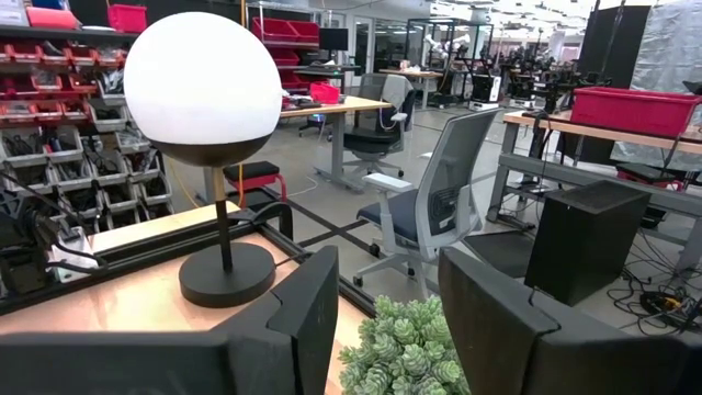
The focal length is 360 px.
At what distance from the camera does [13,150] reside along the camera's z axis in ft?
5.279

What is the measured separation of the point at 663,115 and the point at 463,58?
3.730 metres

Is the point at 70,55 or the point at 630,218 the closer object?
the point at 70,55

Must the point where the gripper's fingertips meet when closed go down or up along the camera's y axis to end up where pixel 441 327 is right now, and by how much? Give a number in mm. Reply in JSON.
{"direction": "down", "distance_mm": 94}

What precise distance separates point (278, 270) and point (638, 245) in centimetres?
271.6

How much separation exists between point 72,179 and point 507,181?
8.977ft

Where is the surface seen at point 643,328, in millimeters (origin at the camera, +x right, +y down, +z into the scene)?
(1435, 632, 1720)

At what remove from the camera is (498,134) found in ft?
13.156

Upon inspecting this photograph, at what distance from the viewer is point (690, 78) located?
325.7 cm

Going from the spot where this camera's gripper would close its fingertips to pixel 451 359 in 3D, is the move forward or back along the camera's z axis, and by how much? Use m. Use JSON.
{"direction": "forward", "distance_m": 0.188}

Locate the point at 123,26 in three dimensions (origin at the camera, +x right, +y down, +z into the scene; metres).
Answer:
(-1.167, -0.884, 1.778)

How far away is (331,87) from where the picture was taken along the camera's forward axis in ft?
9.235

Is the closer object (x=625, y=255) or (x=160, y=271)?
(x=160, y=271)

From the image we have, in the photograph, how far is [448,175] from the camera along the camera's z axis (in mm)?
1580

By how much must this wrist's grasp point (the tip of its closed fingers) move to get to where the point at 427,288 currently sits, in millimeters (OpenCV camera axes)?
(383, 442, 1742)

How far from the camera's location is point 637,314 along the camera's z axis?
71.73 inches

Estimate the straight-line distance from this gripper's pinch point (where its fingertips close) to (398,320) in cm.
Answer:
23.8

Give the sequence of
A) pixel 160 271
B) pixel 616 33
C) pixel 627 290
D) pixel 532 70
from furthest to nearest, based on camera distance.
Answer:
pixel 532 70
pixel 616 33
pixel 627 290
pixel 160 271

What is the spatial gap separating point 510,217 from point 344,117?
1.611m

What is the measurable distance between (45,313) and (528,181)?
2847mm

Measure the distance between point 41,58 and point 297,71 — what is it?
3300 mm

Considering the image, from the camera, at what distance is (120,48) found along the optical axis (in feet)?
5.822

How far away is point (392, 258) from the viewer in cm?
192.0

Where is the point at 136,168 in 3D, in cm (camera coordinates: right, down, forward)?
(-123.0, -18.2, 199.5)

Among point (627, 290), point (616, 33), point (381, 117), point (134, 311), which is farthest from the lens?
point (616, 33)

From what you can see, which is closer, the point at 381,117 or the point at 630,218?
the point at 630,218

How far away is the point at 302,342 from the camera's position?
0.061m
